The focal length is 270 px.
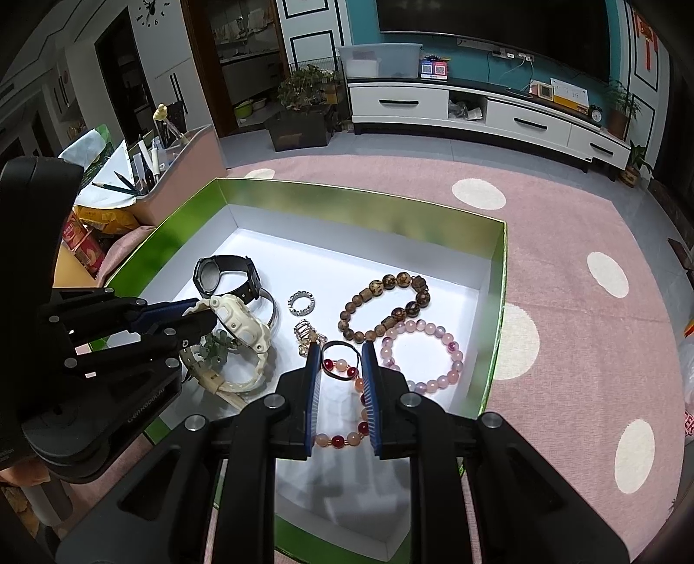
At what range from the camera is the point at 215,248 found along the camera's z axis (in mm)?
280

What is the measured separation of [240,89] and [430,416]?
3401 millimetres

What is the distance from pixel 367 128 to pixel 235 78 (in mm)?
1946

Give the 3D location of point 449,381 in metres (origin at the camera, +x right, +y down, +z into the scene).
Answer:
(0.071, 0.066, 0.159)

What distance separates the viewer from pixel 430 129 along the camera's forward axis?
4.703 feet

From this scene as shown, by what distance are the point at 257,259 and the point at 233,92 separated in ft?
10.097

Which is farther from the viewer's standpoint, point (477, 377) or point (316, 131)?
point (316, 131)

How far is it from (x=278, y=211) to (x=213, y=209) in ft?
0.269

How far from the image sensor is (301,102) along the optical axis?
1.522 meters

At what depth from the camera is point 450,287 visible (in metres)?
0.208

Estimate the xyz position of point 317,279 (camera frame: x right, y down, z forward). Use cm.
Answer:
(-2.2, -0.2, 23.3)

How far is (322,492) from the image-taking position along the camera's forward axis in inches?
4.92

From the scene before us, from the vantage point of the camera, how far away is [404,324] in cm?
19.1

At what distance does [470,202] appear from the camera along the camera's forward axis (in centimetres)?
28.6

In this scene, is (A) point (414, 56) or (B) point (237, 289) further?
(A) point (414, 56)

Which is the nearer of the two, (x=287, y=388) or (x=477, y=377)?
(x=287, y=388)

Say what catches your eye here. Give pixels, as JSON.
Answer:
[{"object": "thin dark ring", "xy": [341, 360]}]

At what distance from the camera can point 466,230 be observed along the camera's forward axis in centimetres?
16.8
